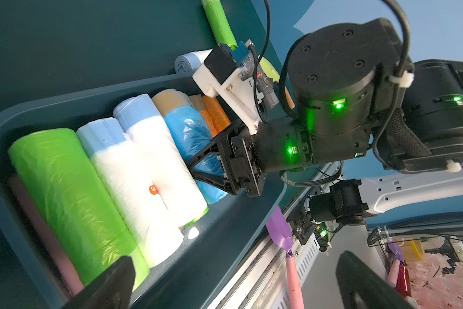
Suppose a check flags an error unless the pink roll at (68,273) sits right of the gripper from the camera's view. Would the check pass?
no
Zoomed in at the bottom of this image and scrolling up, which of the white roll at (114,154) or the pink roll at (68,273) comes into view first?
the pink roll
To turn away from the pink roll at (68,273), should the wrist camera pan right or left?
right
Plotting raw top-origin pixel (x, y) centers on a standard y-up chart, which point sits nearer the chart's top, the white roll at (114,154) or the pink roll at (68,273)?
the pink roll
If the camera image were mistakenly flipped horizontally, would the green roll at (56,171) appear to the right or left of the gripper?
right
